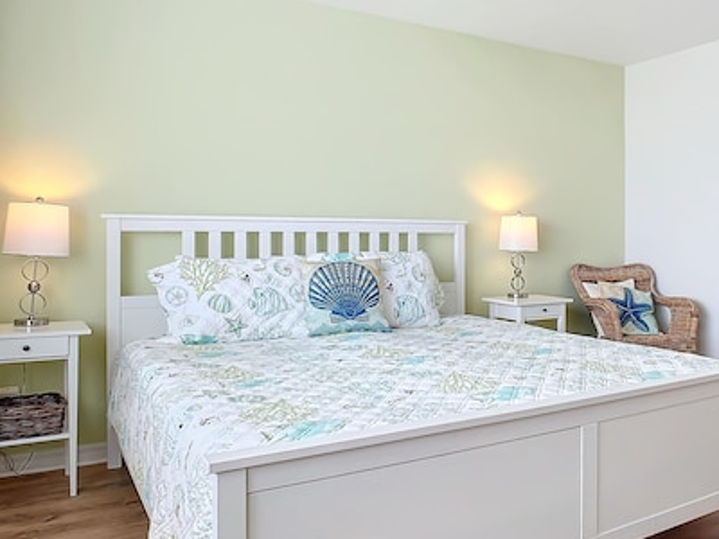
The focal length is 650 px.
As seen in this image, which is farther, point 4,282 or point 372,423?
point 4,282

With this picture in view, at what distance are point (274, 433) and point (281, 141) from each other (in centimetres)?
236

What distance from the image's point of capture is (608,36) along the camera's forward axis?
4057 millimetres

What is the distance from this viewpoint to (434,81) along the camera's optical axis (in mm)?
4046

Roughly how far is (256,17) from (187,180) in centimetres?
96

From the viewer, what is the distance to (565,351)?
2584mm

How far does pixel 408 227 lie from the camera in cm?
391

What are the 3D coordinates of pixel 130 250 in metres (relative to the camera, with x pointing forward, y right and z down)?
(3.35, -1.10, -0.10)

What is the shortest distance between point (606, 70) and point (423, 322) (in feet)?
8.88

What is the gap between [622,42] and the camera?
416 cm

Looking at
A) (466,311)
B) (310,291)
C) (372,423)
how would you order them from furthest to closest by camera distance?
(466,311), (310,291), (372,423)

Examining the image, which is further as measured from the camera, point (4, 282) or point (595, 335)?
point (595, 335)

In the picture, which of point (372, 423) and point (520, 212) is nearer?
point (372, 423)

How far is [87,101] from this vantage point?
10.8 feet

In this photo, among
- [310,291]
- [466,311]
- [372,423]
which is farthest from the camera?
[466,311]

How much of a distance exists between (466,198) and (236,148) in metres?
1.50

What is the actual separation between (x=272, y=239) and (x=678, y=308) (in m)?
2.78

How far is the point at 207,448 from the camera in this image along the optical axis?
157 centimetres

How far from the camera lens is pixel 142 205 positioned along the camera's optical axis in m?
3.39

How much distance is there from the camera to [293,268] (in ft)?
10.4

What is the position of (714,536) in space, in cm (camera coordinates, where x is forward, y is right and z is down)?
(225, 129, 97)

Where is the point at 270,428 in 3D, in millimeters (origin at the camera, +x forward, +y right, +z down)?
(1628, -209, 384)

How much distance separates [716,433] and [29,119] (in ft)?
10.4
